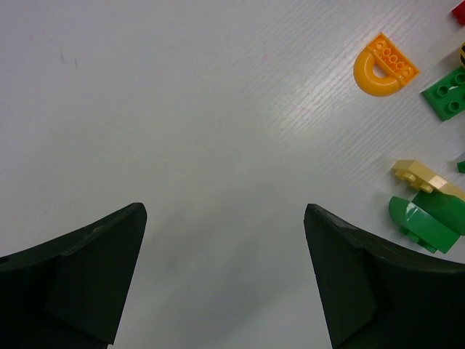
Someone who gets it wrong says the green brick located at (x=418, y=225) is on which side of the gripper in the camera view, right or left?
left
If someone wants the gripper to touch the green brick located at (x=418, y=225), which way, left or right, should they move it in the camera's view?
right
